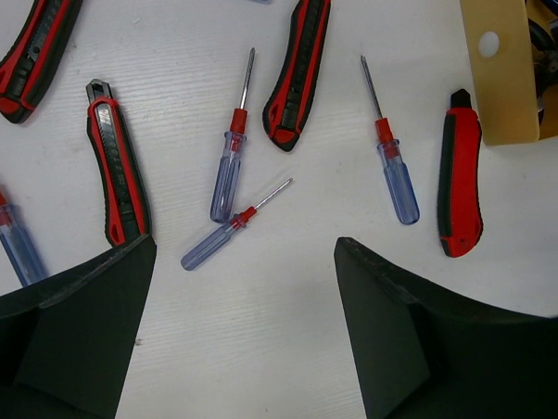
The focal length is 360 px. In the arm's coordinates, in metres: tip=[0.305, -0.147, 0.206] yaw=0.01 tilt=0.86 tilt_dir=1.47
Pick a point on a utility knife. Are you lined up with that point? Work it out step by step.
Utility knife: pixel (458, 183)
Where the gripper would land if lowered straight down: (227, 216)
Gap right in the picture ≈ 0.214 m
Gap up in the picture ≈ 0.031 m
Picture right, in the arm's axes = (cos(yaw), sin(yaw)) = (cos(0.01), sin(0.01)) = (1.000, 0.010)
Picture up, in the arm's axes = (-sin(yaw), cos(yaw)) = (-0.010, 1.000)
Move = gap right × picture right + gap up × picture up = 0.214 × (1.000, 0.010) + 0.031 × (-0.010, 1.000) = (0.214, 0.033) m
New position = tip + move = (0.305, -0.147) + (0.214, 0.033) = (0.519, -0.114) m
Length of the move = √(0.214² + 0.033²) = 0.217 m
Lined up (within 0.02 m)? 0.217 ≥ 0.02, so no
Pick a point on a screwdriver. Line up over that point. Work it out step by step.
Screwdriver: pixel (391, 155)
Where the gripper would land if lowered straight down: (227, 216)
Gap right in the picture ≈ 0.151 m
Gap up in the picture ≈ 0.055 m
Picture right, in the arm's axes = (cos(yaw), sin(yaw)) = (cos(0.01), sin(0.01)) = (1.000, 0.010)
Picture up, in the arm's axes = (-sin(yaw), cos(yaw)) = (-0.010, 1.000)
Move = gap right × picture right + gap up × picture up = 0.151 × (1.000, 0.010) + 0.055 × (-0.010, 1.000) = (0.150, 0.057) m
New position = tip + move = (0.305, -0.147) + (0.150, 0.057) = (0.455, -0.090) m
Length of the move = √(0.150² + 0.057²) = 0.160 m
Lined up before the move (within 0.02 m)? 0.160 ≥ 0.02, so no
